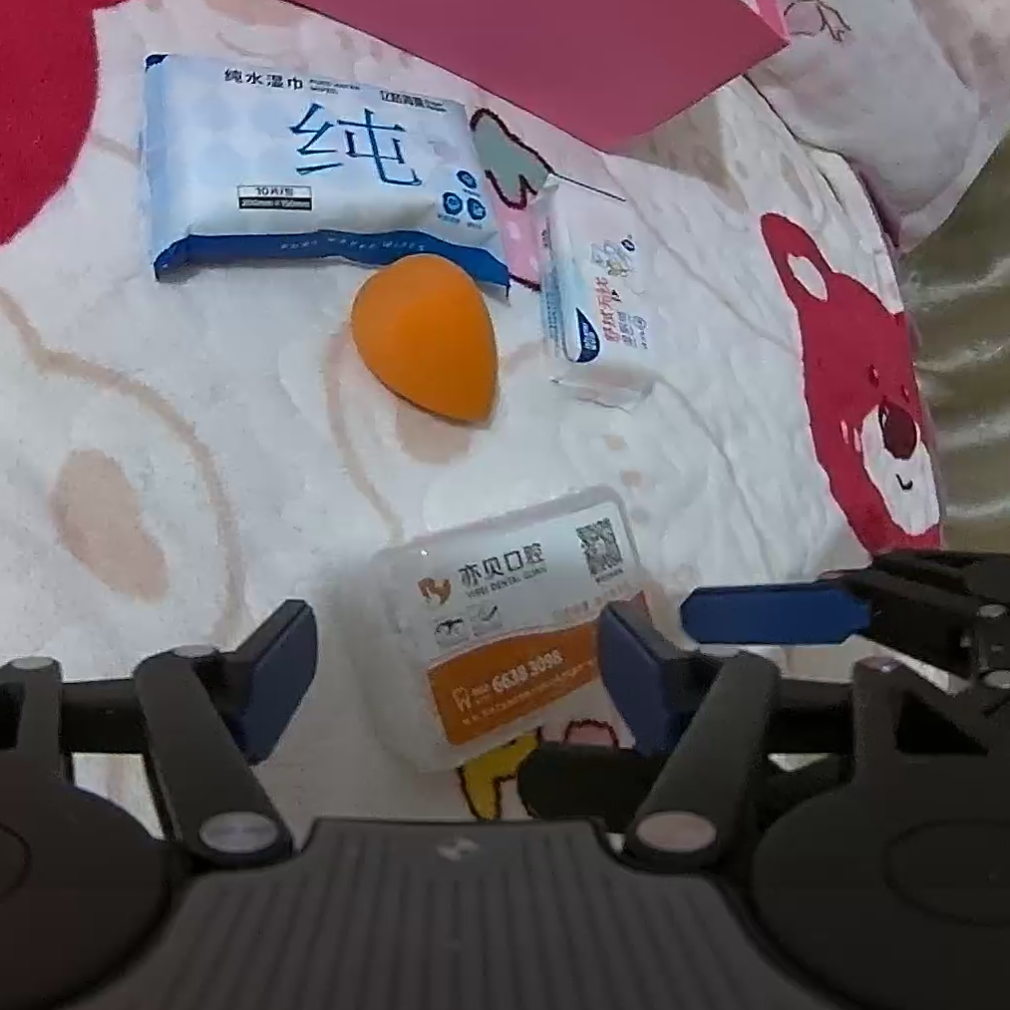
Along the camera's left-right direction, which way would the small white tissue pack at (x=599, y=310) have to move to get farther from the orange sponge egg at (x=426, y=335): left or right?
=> right
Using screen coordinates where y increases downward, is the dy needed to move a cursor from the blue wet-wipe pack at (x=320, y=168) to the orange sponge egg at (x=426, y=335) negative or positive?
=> positive
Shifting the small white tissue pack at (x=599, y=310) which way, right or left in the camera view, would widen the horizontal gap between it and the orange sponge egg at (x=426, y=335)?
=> right
